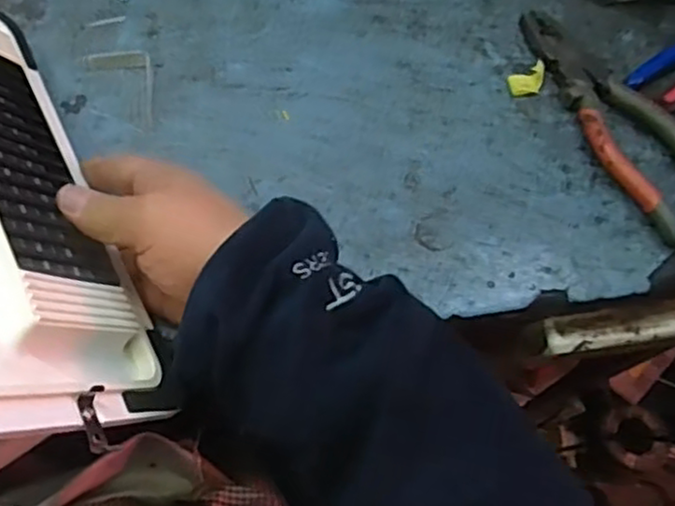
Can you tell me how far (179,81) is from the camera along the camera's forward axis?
49.4cm

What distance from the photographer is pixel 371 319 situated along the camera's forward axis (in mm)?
334

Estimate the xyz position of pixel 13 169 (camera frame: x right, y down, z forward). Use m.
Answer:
(-0.177, -0.046, 0.368)

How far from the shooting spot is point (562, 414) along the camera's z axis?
3.980 ft

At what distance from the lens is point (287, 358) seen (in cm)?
32.6

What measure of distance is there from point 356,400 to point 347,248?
0.472ft

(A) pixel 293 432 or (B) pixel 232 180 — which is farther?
(B) pixel 232 180

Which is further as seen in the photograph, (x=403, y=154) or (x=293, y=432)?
(x=403, y=154)

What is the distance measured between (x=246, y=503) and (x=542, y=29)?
0.411 metres

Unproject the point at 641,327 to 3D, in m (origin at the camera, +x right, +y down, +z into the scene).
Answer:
(0.198, 0.049, 0.487)

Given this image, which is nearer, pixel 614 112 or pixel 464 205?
pixel 464 205

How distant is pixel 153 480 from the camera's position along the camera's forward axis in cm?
56.1

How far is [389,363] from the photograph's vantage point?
1.078 ft

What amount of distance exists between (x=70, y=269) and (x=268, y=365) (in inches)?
4.66

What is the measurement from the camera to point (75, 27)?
1.654ft

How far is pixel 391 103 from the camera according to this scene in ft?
1.650

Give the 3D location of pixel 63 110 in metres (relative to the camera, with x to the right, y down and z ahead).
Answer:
(-0.189, -0.098, 0.469)

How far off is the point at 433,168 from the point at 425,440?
0.210m

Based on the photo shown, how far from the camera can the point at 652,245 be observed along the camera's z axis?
47.6cm

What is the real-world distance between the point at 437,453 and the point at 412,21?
1.088 ft

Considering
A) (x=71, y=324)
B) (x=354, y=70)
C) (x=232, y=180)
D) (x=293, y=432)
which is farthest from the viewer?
(x=354, y=70)

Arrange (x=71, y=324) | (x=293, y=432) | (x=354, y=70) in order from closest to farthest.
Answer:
(x=71, y=324) < (x=293, y=432) < (x=354, y=70)

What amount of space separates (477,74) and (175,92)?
21.7 cm
